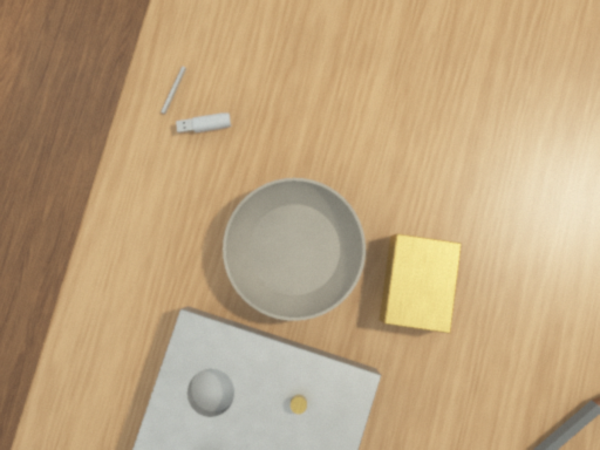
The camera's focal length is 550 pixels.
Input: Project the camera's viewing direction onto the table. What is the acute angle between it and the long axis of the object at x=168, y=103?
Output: around 23 degrees
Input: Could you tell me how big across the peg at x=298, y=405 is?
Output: around 1.1 centimeters
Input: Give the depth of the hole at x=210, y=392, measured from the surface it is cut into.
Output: around 1.4 centimeters
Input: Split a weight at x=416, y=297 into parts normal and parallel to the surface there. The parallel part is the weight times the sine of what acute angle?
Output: around 0 degrees
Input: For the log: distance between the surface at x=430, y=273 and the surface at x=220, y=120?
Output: around 18.2 centimeters
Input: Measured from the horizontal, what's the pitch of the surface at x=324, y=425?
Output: around 0 degrees
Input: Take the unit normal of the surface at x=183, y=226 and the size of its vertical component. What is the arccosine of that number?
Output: around 0 degrees
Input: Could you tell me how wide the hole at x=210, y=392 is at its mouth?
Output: around 3.1 centimeters
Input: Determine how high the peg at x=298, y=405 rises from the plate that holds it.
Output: around 0.8 centimeters
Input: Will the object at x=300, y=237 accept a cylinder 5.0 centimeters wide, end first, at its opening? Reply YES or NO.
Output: YES
